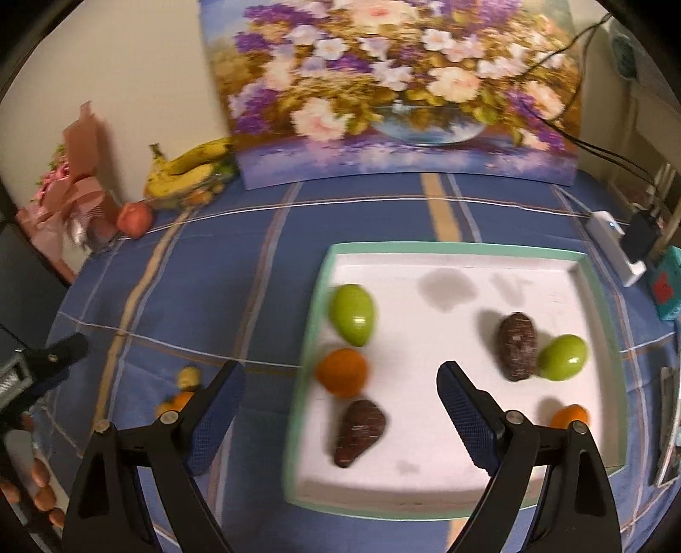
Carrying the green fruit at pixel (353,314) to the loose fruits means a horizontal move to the left in the frame.
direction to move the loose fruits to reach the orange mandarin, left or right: right
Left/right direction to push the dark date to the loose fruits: left.
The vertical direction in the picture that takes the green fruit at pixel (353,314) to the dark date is down.
